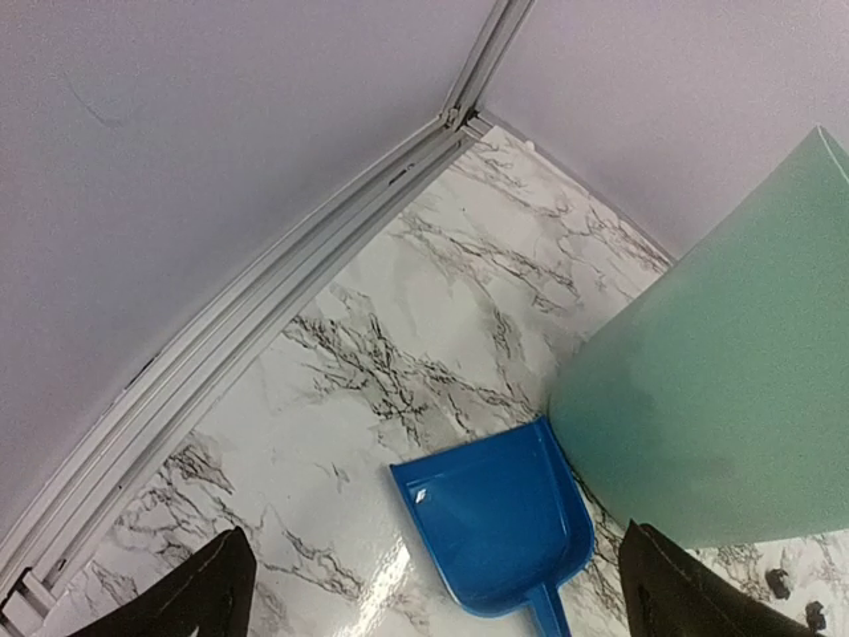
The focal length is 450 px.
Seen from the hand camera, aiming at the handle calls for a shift down.
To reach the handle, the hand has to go right.
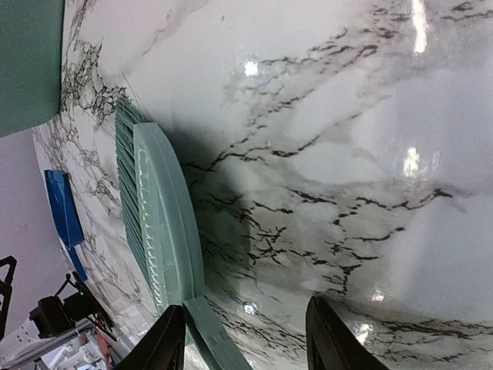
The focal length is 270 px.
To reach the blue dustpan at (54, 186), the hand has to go left.
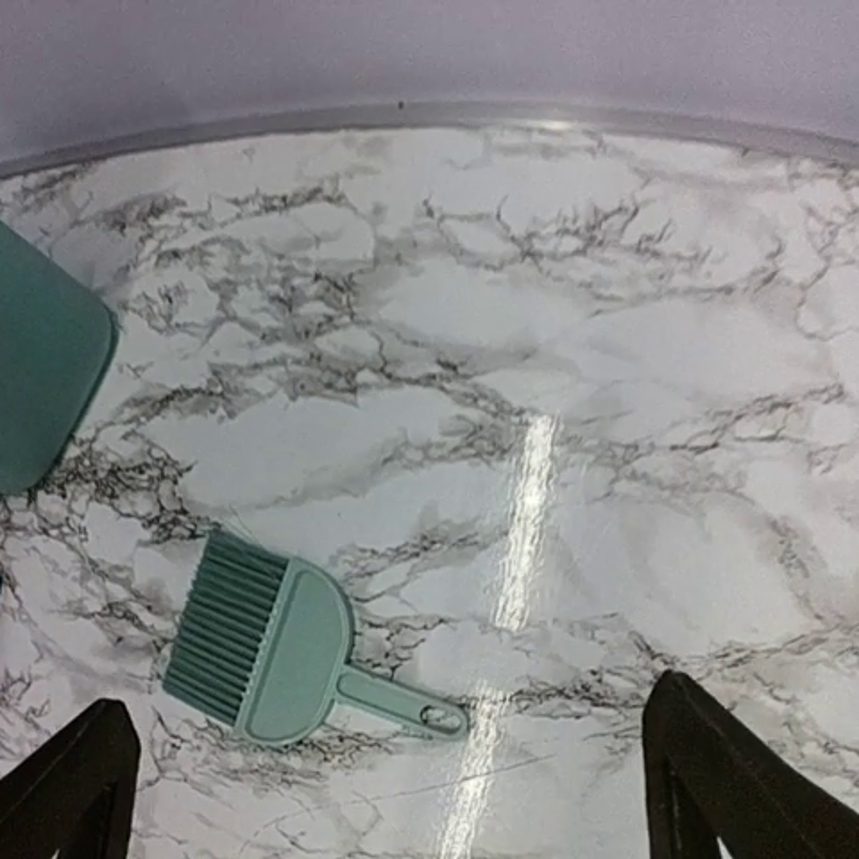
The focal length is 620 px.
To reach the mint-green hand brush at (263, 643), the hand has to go left.
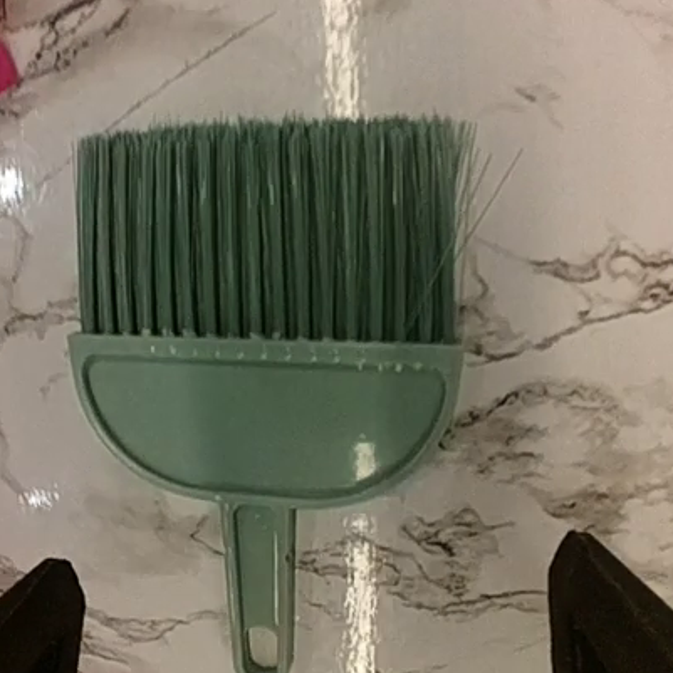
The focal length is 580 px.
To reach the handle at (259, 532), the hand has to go left.
